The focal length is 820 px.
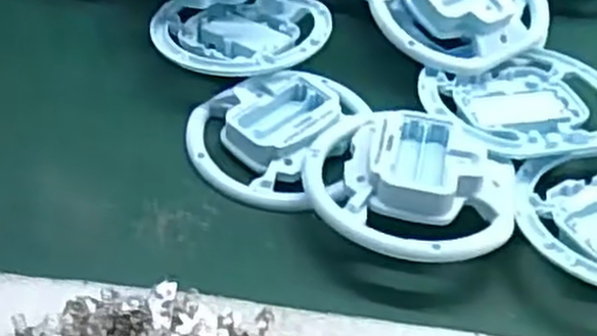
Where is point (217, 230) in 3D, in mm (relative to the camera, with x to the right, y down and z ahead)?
(-40, 31, 405)

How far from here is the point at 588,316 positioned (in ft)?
1.313

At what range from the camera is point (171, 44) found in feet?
1.537

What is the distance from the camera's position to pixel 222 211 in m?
0.413

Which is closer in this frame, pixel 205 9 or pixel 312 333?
pixel 312 333

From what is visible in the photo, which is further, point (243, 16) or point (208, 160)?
point (243, 16)

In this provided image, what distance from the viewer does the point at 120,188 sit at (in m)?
0.431

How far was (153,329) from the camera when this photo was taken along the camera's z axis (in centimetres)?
33.6

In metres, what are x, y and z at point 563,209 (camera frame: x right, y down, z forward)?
(0.128, 0.020, 0.414)

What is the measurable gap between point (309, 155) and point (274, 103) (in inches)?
1.99

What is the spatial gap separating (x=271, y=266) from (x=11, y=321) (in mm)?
123

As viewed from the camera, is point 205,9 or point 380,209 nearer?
point 380,209

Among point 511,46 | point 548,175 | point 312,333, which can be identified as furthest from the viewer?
point 511,46

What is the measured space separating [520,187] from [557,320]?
0.064 meters

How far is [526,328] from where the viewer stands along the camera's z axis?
1.280 feet

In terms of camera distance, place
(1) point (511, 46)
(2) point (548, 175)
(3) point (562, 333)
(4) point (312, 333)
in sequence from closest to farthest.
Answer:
(4) point (312, 333)
(3) point (562, 333)
(2) point (548, 175)
(1) point (511, 46)

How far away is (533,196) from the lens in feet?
1.356

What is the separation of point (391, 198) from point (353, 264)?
1.65 inches

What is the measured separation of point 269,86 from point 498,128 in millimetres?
124

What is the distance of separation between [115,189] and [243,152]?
0.072 meters

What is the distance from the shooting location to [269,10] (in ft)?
1.690

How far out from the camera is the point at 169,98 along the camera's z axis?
0.480 meters

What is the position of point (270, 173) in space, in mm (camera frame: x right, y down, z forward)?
(-15, 3, 423)
